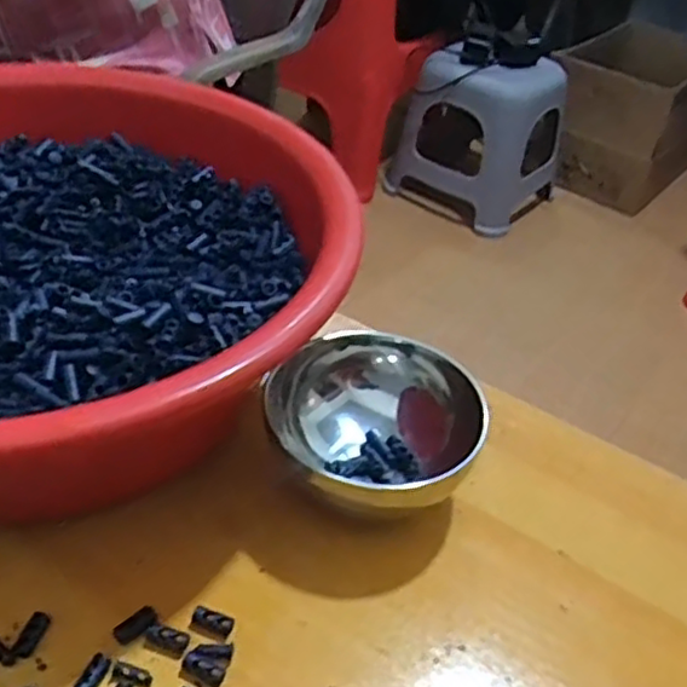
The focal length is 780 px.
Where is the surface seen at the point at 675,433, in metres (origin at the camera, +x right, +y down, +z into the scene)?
(0.644, 0.175, 1.508)

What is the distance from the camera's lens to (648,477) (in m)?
0.442

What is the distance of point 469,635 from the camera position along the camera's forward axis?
1.174ft

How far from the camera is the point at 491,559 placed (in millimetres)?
389

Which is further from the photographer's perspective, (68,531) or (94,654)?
(68,531)

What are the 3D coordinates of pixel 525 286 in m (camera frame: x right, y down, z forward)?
(0.378, -0.119, 1.618)

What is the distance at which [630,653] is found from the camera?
0.358 metres

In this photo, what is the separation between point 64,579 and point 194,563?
0.059m

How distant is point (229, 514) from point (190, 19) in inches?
27.34

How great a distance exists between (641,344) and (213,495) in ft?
4.254

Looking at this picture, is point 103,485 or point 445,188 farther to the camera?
point 445,188

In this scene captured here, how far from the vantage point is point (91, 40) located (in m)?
0.866

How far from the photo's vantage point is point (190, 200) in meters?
0.478

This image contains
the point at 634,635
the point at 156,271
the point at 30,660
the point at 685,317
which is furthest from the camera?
the point at 685,317

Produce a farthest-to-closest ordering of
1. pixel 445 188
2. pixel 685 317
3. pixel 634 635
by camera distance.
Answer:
pixel 445 188 > pixel 685 317 > pixel 634 635

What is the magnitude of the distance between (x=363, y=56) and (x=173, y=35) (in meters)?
0.716

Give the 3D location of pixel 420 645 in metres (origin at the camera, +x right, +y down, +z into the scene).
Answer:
(0.035, 0.137, 0.353)

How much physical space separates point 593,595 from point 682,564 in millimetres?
55

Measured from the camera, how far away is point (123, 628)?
34.0cm

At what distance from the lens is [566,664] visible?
35.1cm

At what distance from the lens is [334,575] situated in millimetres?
386

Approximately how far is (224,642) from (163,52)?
2.465 ft
